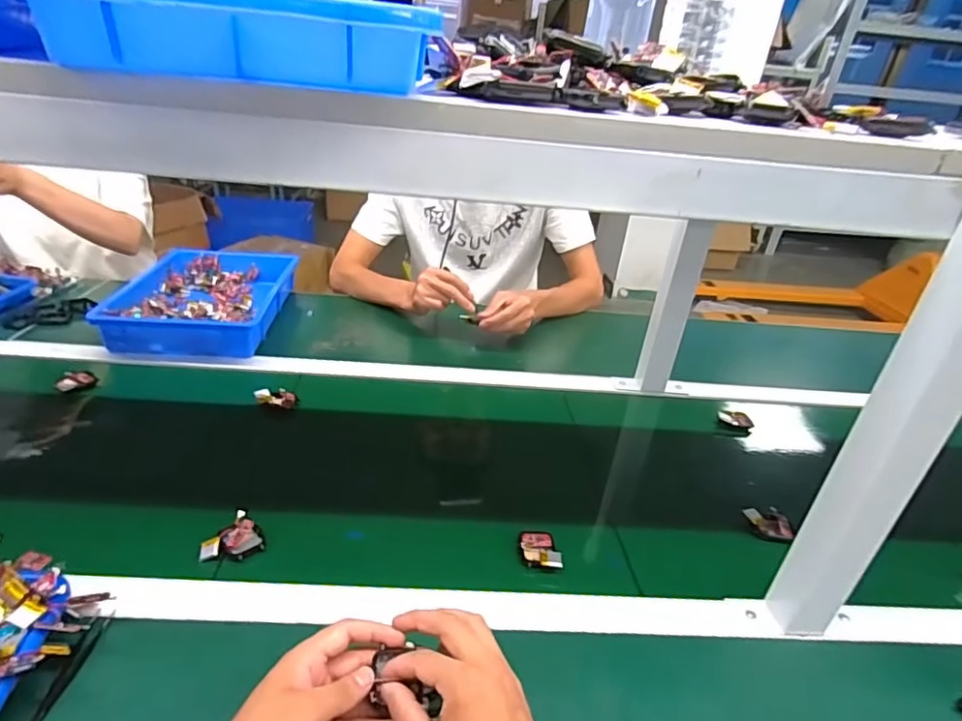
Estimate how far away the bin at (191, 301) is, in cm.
100.8
